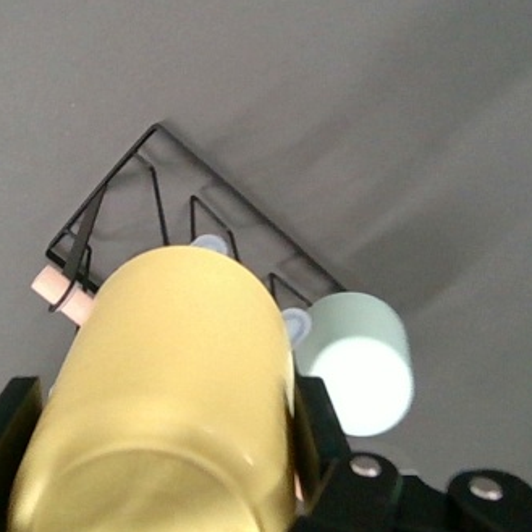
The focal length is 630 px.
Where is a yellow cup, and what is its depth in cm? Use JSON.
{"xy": [156, 472], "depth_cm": 11.8}
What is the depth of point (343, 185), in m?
0.473
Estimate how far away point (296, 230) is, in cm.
48.3
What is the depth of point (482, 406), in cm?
53.8
